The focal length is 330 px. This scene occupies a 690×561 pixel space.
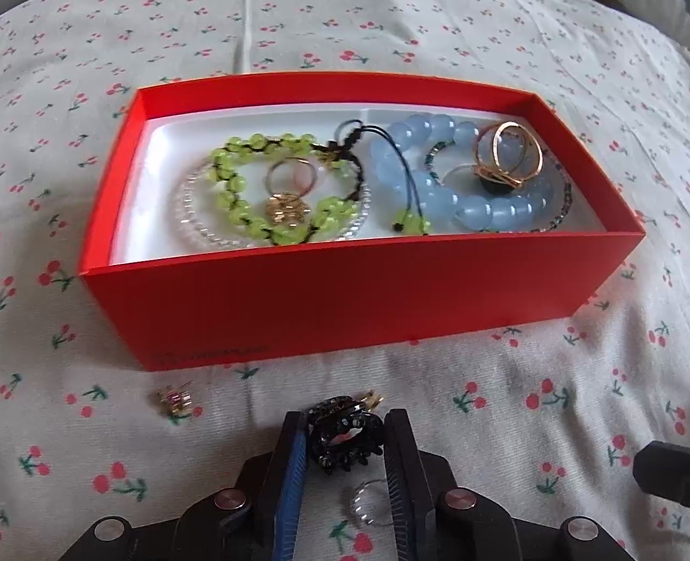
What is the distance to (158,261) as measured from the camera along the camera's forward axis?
0.279ft

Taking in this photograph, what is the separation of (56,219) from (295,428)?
153mm

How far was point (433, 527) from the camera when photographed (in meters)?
0.067

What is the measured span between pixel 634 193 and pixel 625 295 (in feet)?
0.332

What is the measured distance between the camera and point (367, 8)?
0.293m

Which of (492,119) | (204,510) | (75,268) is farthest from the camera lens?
(492,119)

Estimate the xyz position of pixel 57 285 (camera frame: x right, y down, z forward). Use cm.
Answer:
(-11.9, -0.1, 13.4)

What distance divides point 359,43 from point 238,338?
23.9 cm

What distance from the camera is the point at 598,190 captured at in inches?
5.30

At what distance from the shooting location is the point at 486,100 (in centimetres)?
16.3

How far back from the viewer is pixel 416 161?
0.149 meters

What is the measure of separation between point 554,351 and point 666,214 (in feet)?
0.544

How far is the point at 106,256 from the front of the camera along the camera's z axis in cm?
9.5

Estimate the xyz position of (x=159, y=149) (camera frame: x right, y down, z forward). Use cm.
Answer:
(-7.0, -5.0, 13.3)

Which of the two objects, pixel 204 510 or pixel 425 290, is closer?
pixel 204 510

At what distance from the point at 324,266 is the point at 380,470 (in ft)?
0.225

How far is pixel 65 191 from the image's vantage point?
0.538ft

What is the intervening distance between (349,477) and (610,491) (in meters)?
0.102

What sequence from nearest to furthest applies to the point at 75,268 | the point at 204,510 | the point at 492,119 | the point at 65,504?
the point at 204,510 → the point at 65,504 → the point at 75,268 → the point at 492,119

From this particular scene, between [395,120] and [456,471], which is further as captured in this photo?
[395,120]

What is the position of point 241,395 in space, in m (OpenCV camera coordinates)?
(-0.034, 0.037, 0.124)

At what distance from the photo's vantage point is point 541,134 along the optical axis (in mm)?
163

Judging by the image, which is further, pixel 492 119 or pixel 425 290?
pixel 492 119
